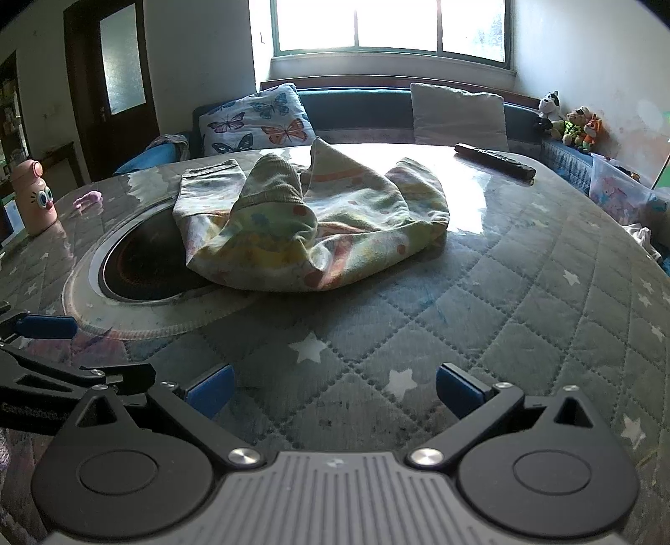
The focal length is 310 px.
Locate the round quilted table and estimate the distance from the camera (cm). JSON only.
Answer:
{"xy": [524, 294], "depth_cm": 22.1}

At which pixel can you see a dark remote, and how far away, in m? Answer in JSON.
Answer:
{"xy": [494, 166], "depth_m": 0.479}

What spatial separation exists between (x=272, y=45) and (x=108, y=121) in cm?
158.3

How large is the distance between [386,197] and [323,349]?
0.611 feet

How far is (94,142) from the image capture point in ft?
6.194

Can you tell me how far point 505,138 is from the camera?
153.7 centimetres

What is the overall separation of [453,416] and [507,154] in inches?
24.73

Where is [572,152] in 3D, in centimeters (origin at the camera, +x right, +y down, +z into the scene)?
(138.8, -80.8, 129.4)

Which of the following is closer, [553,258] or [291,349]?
[291,349]

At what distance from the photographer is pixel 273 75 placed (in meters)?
2.089

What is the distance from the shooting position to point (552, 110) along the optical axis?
4.850 ft

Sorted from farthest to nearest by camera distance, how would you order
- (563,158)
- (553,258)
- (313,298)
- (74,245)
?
(563,158)
(74,245)
(553,258)
(313,298)

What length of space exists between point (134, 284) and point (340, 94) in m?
1.807

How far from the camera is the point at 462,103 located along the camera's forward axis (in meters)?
1.492

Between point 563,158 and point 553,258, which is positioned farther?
point 563,158

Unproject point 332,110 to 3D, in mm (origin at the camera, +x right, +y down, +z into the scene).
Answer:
(-20, -1085, 1664)

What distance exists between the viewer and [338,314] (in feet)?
0.687

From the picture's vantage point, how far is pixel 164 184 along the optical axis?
0.479 m

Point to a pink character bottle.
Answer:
[36,197]

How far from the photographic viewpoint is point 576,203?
0.376m
